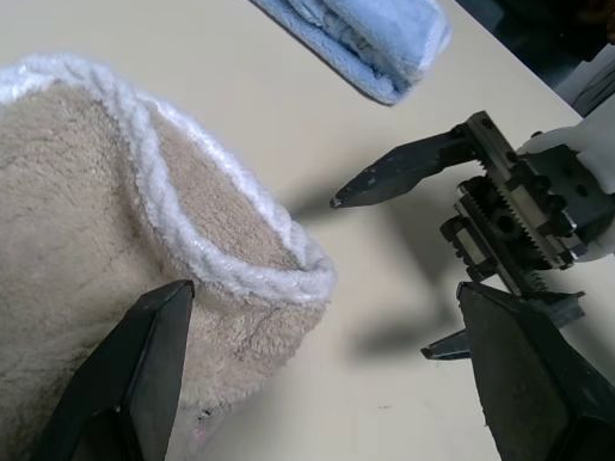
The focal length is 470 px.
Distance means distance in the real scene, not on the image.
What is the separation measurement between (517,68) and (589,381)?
55.5cm

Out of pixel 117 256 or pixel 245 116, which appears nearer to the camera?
pixel 117 256

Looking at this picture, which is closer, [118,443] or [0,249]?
[118,443]

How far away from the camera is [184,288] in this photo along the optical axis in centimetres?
11.5

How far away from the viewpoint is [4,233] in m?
0.124

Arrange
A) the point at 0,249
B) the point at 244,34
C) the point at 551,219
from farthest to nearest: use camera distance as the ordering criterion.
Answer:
1. the point at 244,34
2. the point at 551,219
3. the point at 0,249

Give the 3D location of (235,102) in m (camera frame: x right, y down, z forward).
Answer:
(-0.042, -0.074, 0.273)

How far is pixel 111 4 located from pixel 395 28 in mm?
183

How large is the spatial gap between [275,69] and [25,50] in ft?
0.483

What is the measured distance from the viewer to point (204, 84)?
0.877 ft

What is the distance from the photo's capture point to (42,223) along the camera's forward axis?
5.13 inches

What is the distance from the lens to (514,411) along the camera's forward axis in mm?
93

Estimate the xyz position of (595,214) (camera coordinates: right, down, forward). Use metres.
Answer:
(0.127, -0.007, 0.215)

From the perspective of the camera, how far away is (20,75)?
0.130 metres

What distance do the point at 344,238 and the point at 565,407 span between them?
187mm

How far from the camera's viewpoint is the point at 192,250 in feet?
0.427

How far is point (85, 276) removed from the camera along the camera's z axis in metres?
0.132

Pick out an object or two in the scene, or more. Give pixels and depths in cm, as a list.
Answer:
- towel (44, 232): 13.0 cm
